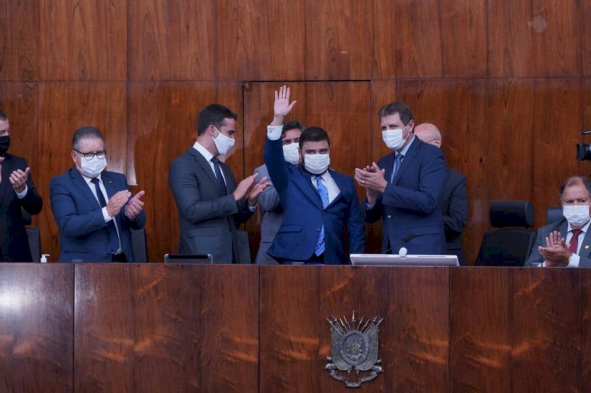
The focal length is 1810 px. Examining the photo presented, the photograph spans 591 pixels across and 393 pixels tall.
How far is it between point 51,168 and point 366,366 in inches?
187

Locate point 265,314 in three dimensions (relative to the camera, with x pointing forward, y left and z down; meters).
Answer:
(7.49, 0.13, 0.49)

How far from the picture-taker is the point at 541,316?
281 inches

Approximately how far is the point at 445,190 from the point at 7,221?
7.81ft

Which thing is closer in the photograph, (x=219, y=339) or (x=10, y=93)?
(x=219, y=339)

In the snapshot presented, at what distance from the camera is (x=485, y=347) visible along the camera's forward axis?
7.21 metres

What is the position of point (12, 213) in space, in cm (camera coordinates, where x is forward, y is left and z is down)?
(939, 147, 9)

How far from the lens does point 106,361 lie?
298 inches

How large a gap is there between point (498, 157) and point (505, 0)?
3.25 feet

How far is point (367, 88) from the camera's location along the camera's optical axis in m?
11.4

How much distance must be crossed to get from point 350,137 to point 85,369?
4.17 meters

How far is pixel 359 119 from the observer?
11.4 m

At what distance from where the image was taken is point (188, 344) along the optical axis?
7.52m

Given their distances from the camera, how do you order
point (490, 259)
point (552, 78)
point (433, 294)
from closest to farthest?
point (433, 294) < point (490, 259) < point (552, 78)

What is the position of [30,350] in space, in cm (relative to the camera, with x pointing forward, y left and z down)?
(762, 111, 65)

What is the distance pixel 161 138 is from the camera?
38.0 feet

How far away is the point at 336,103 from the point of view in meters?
11.5

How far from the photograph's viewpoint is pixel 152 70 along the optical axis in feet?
38.0

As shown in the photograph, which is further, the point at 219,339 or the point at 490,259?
the point at 490,259

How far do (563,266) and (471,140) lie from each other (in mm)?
3945

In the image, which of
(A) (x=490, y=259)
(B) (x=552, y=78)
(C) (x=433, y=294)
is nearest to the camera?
(C) (x=433, y=294)

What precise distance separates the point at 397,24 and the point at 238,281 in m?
4.22
